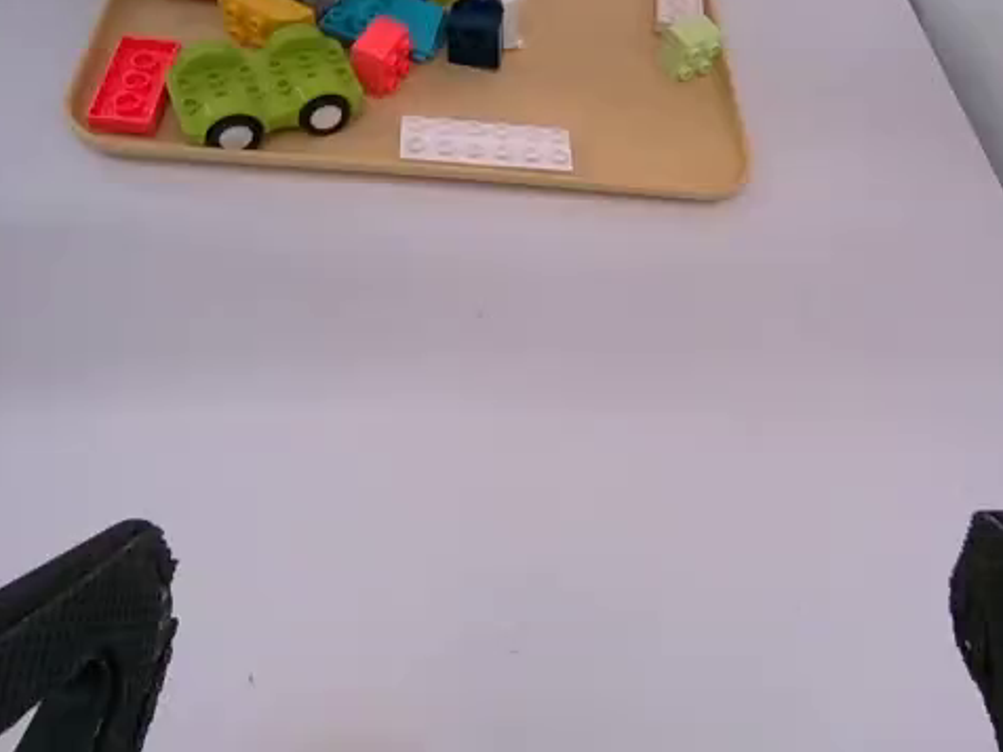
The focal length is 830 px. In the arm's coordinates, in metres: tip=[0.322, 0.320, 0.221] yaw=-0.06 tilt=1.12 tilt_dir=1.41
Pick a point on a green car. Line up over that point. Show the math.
Green car: pixel (234, 93)
Going straight down, the gripper lands: below the picture
Error right in the picture ≈ -0.133 m
Error up in the picture ≈ 0.302 m
Picture right, in the arm's axes = (cos(yaw), sin(yaw)) = (cos(-0.06), sin(-0.06)) = (0.998, -0.060)
Picture up, in the arm's axes = (-sin(yaw), cos(yaw)) = (0.060, 0.998)
Move = error right × picture right + error up × picture up = -0.133 × (0.998, -0.060) + 0.302 × (0.060, 0.998) = (-0.115, 0.309) m
Goal = tip + move = (0.322, 0.320) + (-0.115, 0.309) = (0.207, 0.629) m
Distance to move = √((-0.115)² + 0.309²) = 0.330 m
Lined up before moving (within 0.02 m)? 0.330 ≥ 0.02, so no
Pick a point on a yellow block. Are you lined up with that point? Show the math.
Yellow block: pixel (253, 9)
Going straight down, the gripper lands: below the picture
Error right in the picture ≈ -0.136 m
Error up in the picture ≈ 0.364 m
Picture right, in the arm's axes = (cos(yaw), sin(yaw)) = (cos(-0.06), sin(-0.06)) = (0.998, -0.060)
Picture up, in the arm's axes = (-sin(yaw), cos(yaw)) = (0.060, 0.998)
Move = error right × picture right + error up × picture up = -0.136 × (0.998, -0.060) + 0.364 × (0.060, 0.998) = (-0.114, 0.371) m
Goal = tip + move = (0.322, 0.320) + (-0.114, 0.371) = (0.208, 0.691) m
Distance to move = √((-0.114)² + 0.371²) = 0.388 m
Lined up (within 0.02 m)? 0.388 ≥ 0.02, so no
